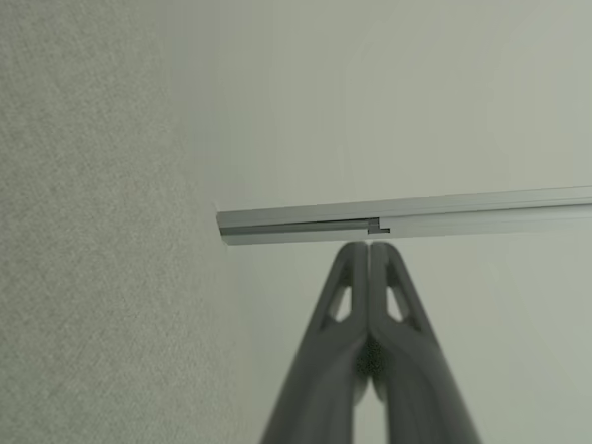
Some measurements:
Q: Along the viewing direction, how far away is pixel (575,69) (m)? Tell me briefly.
A: The depth at pixel (575,69) is 0.576 m.
Q: Along the viewing direction, how far away is pixel (541,116) (m)? Tell me briefly.
A: The depth at pixel (541,116) is 0.614 m.
Q: Along the viewing direction, how far away is pixel (309,230) (m)? Tell me briefly.
A: The depth at pixel (309,230) is 0.780 m.
Q: Along the viewing direction, how far away is pixel (36,181) (m)? Tell me briefly.
A: The depth at pixel (36,181) is 0.230 m.
